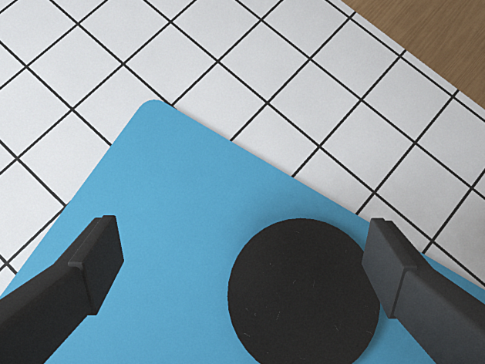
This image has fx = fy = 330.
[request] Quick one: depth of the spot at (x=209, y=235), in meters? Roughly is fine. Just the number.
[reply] 0.19
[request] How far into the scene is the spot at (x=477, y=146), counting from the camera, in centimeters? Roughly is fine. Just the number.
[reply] 21
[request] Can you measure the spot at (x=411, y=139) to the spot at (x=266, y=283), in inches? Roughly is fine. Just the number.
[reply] 5
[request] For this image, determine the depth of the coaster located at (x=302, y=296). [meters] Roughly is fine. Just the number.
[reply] 0.18
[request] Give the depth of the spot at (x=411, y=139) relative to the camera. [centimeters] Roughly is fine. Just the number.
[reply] 21
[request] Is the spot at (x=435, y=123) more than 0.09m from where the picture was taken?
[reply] yes
